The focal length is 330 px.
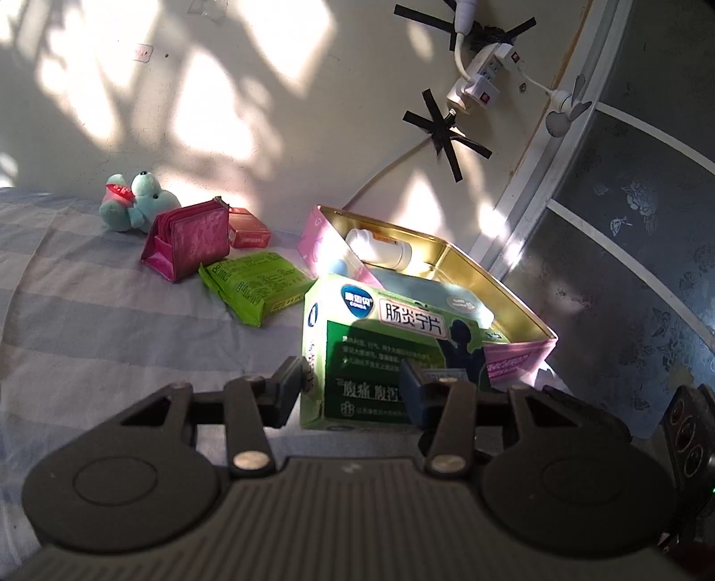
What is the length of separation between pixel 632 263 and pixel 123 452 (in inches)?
29.25

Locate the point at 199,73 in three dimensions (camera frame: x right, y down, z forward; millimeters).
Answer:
(-198, -283, 342)

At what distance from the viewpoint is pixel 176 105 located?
14.00 inches

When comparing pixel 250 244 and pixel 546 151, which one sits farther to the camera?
pixel 546 151

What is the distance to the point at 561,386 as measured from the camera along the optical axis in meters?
0.46

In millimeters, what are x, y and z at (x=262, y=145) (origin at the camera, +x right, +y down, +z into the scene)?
(-128, -208, 445)

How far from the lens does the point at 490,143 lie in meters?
0.60

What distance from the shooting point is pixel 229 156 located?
0.43 meters

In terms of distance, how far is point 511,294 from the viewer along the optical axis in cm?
51.5

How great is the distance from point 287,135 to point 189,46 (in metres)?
0.20

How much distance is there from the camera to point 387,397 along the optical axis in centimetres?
13.3

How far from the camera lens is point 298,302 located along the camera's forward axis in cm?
36.6

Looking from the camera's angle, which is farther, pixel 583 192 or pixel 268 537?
pixel 583 192

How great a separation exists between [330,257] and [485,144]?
1.451ft

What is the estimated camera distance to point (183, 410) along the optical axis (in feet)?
0.25

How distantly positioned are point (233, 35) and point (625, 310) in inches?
31.58

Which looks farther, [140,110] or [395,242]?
[395,242]
